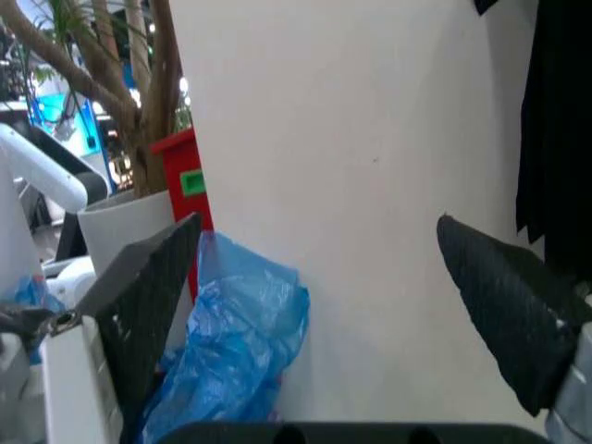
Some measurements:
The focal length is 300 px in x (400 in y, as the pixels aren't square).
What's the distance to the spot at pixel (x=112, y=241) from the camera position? It's about 747 millimetres away.
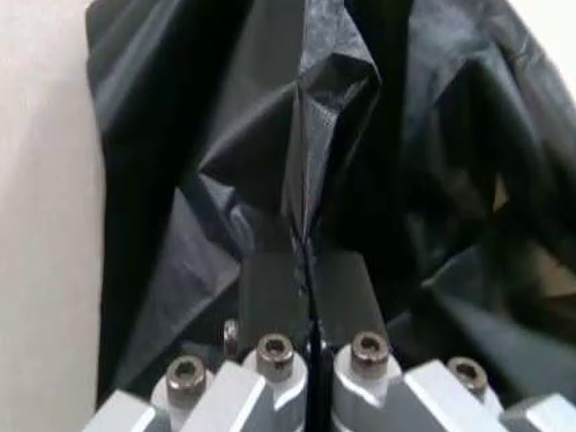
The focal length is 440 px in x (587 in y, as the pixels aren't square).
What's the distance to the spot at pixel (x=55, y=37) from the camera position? It's about 222 millimetres away.
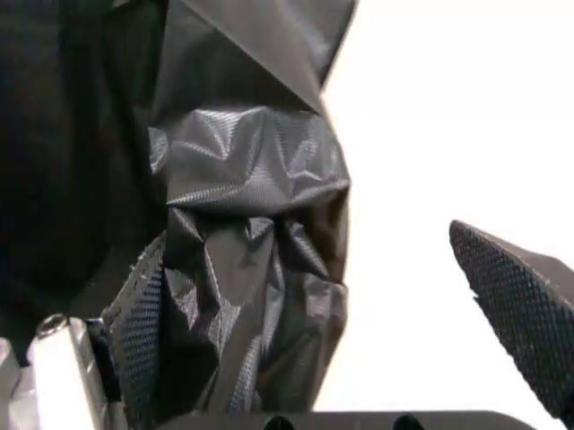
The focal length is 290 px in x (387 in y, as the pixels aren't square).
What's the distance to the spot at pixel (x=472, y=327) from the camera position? It's about 260 millimetres away.
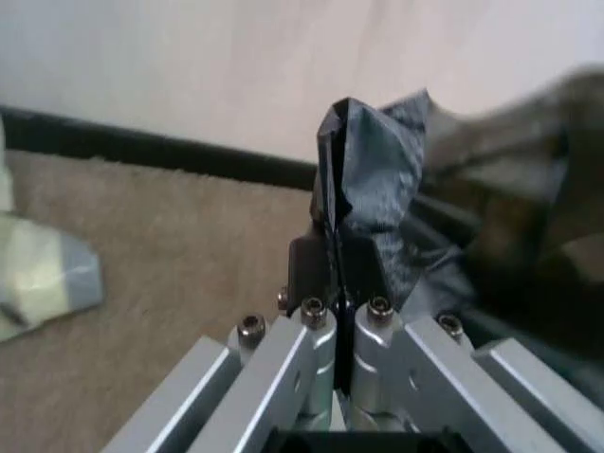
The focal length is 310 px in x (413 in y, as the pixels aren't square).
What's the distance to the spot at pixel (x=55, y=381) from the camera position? It's about 325 millimetres away.
